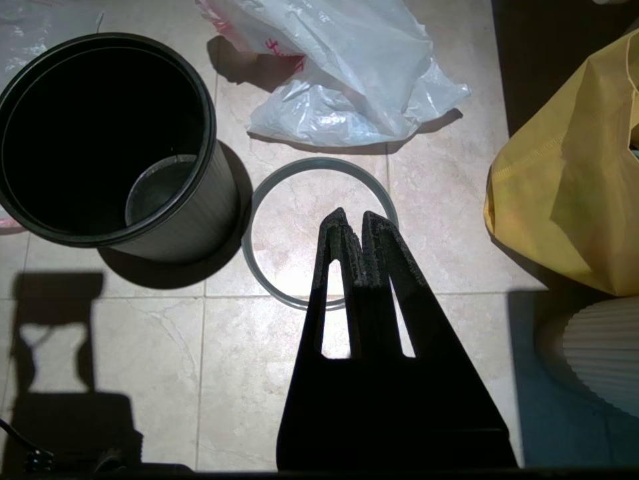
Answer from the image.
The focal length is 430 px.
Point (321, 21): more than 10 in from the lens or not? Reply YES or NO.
YES
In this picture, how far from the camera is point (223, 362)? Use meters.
0.667 m
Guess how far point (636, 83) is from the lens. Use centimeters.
43.8 cm
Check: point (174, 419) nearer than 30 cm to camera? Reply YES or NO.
NO
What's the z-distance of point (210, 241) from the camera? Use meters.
0.649 m
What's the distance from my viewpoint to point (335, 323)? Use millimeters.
662 mm
